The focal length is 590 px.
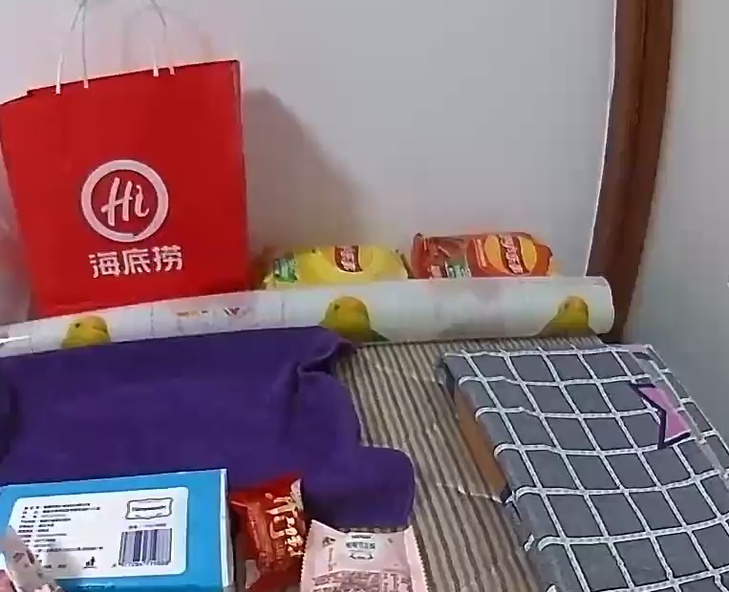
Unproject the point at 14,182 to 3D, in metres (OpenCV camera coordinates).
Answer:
(-0.324, -0.126, 0.486)

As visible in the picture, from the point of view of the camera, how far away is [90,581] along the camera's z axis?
25.8cm

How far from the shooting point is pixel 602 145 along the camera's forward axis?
726mm

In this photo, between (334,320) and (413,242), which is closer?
(334,320)

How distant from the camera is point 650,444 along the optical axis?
17.19 inches

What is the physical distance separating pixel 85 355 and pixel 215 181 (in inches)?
7.96

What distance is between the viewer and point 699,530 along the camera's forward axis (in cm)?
35.9

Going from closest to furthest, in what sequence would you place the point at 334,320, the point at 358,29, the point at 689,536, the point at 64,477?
1. the point at 689,536
2. the point at 64,477
3. the point at 334,320
4. the point at 358,29

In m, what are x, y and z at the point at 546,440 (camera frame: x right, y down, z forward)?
(0.138, 0.103, 0.418)

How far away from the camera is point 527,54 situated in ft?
2.166

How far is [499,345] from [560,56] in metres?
0.376

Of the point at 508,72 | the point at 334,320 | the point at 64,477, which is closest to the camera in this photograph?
the point at 64,477

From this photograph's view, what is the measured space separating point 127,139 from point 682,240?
2.023 feet

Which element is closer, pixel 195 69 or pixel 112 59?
pixel 195 69

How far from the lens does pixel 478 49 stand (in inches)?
25.53

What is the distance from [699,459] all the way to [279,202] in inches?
20.38

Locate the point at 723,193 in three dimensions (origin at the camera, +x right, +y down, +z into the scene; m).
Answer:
(0.399, -0.138, 0.568)

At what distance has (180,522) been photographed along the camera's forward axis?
0.298 metres

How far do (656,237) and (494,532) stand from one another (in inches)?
19.50

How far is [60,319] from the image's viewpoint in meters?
0.510

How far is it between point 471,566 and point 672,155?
1.851 feet

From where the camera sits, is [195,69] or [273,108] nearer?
[195,69]

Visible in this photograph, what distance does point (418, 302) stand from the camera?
1.881 feet
